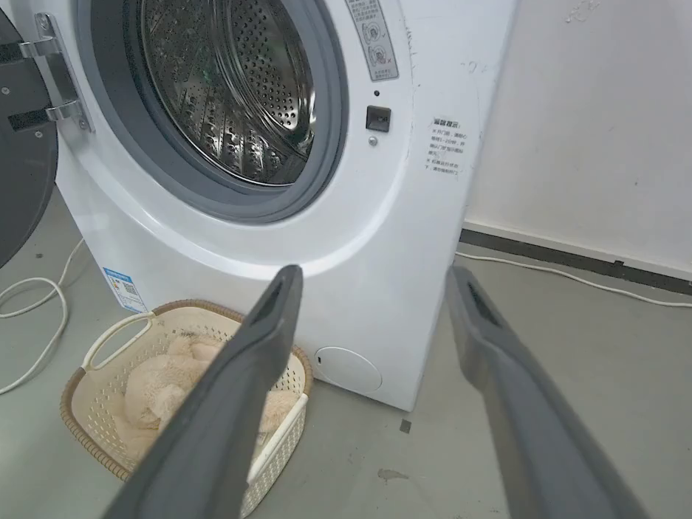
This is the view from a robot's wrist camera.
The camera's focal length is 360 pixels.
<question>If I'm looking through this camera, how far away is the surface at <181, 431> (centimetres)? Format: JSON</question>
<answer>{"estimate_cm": 6.4}</answer>
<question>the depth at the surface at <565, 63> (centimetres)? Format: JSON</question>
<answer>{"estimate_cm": 66.8}</answer>
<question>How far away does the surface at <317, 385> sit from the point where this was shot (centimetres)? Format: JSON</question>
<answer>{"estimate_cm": 66.0}</answer>
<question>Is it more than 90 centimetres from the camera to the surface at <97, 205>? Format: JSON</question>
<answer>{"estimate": false}</answer>
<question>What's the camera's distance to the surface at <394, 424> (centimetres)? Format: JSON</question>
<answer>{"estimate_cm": 60.7}</answer>
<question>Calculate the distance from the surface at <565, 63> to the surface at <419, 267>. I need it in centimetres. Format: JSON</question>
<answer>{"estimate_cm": 58.4}</answer>
